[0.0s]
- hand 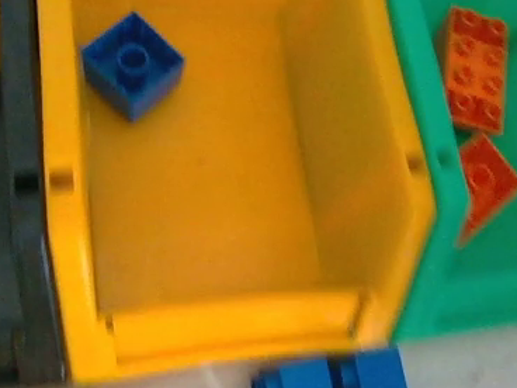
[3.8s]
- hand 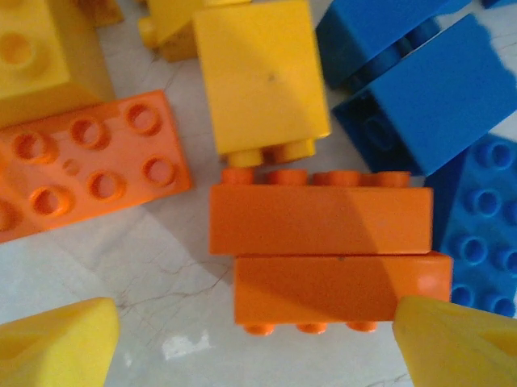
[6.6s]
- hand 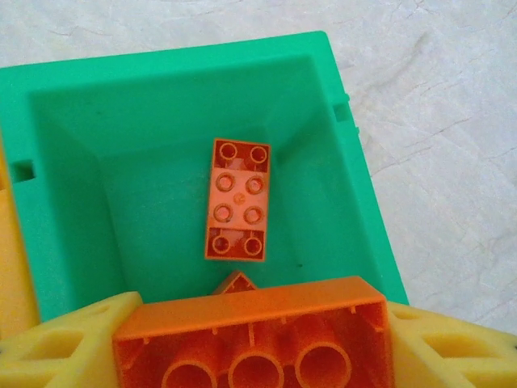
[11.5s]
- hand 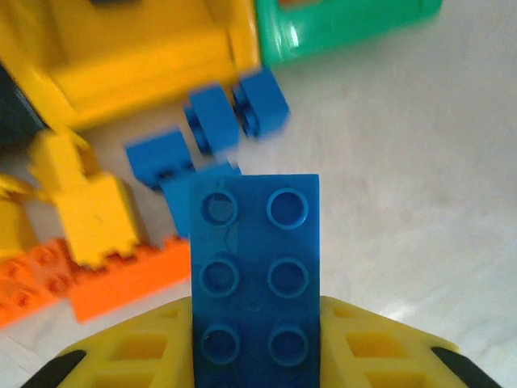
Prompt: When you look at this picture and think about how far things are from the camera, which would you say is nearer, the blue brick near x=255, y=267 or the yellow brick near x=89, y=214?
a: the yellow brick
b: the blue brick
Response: b

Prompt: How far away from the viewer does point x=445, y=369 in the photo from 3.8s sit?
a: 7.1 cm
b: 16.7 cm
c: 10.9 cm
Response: a

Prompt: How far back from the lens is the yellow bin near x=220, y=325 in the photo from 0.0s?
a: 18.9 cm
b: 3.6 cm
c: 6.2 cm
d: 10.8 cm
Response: a

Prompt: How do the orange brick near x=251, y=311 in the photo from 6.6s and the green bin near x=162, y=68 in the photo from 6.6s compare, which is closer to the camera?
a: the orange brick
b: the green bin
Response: a

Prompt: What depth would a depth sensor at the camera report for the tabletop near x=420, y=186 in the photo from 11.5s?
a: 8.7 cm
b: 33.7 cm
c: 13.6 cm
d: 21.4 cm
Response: d

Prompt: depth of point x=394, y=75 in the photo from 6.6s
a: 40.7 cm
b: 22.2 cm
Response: b

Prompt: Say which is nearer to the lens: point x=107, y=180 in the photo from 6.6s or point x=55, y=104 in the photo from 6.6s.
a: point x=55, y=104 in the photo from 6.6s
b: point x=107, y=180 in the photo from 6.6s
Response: a

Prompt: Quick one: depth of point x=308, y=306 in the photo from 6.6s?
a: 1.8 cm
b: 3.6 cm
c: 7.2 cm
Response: c

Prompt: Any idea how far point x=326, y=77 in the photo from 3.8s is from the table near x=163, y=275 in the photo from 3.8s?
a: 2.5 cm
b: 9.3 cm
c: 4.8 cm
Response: b

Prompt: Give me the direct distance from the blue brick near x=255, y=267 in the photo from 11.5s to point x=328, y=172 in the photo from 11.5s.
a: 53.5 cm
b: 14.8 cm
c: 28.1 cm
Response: b

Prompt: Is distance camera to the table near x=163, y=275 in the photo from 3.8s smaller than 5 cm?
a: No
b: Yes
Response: a

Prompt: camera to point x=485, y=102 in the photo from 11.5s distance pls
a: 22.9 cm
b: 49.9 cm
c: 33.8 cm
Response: a

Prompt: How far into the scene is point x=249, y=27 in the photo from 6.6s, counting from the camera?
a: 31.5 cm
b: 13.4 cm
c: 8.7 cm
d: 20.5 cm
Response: d

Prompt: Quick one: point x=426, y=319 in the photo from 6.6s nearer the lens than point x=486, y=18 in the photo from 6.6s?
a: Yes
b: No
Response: a

